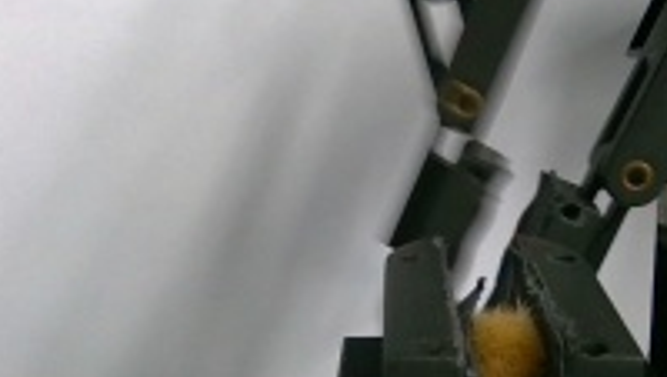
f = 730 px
1. how about point (x=525, y=345), is it farther than 110 millimeters from the camera
(Y/N)
N
2. Estimate the true distance between point (x=525, y=345) and point (x=585, y=298).
In the real scene, point (x=525, y=345) and point (x=585, y=298) are separated by 9 millimeters, point to point.
3. camera to point (x=558, y=351) longer than camera to point (x=278, y=371)? (Y/N)
N
4. How much distance separates the camera from point (x=68, y=151)?
Measured from the camera, point (x=68, y=151) is 260 millimeters away.
5. Looking at this photo, would you say point (x=91, y=298) is nearer to the camera than point (x=585, y=298)? (Y/N)
N
6. What's the z-distance of point (x=265, y=15) from the camera?
The z-distance from the camera to point (x=265, y=15) is 304 millimeters.
